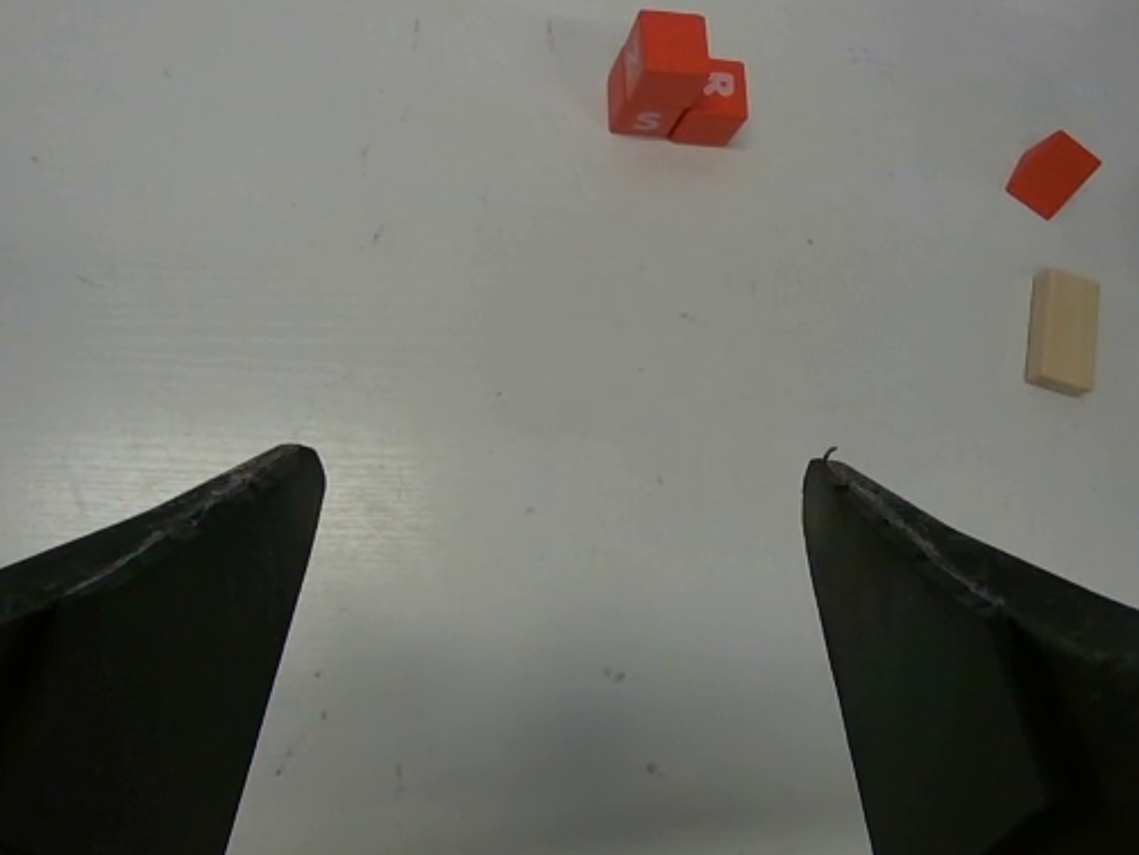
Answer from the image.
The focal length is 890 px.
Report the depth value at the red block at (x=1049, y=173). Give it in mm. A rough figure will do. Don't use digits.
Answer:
four hundred sixty millimetres
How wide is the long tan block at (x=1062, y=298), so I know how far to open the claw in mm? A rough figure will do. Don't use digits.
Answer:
thirty-four millimetres
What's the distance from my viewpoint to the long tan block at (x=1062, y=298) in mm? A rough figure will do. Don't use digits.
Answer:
four hundred forty-six millimetres
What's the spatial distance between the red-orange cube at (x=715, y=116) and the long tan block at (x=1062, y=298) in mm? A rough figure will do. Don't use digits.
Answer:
two hundred one millimetres
